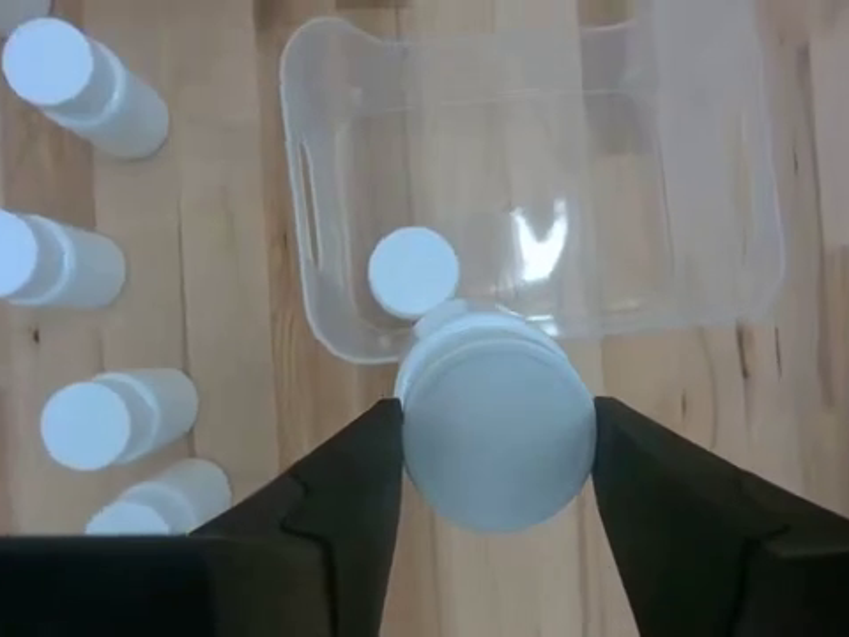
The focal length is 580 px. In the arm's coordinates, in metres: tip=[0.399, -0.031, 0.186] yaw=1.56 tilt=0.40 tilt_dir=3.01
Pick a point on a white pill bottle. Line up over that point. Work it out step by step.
White pill bottle: pixel (496, 422)
Going straight down, the gripper lands at: (495, 422)
Error right in the image ≈ -0.001 m
Error up in the image ≈ 0.001 m
Image right, in the arm's axes = (cos(yaw), sin(yaw)) = (cos(1.56), sin(1.56)) = (0.011, 1.000)
Image up, in the arm's axes = (-sin(yaw), cos(yaw)) = (-1.000, 0.011)
Move = error right * image right + error up * image up = -0.001 * (0.011, 1.000) + 0.001 * (-1.000, 0.011) = (-0.001, -0.001) m
Goal = tip + move = (0.399, -0.031) + (-0.001, -0.001) = (0.398, -0.032) m
Distance to move = sqrt((-0.001)^2 + (-0.001)^2) = 0.001 m
Already lined up (within 0.02 m)? 0.001 < 0.02, so yes
